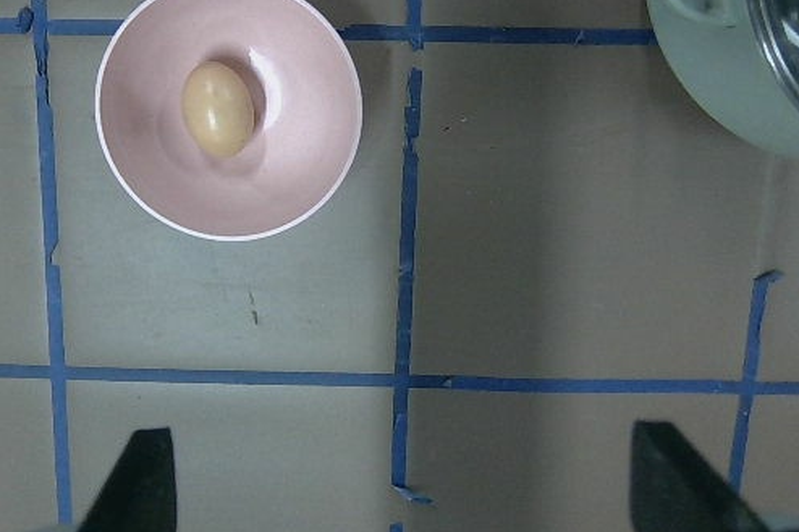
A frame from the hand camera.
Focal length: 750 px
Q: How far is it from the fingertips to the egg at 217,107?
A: ~310 mm.
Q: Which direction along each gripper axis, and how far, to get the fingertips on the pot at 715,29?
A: 173 mm to the right, 108 mm up, 220 mm forward.
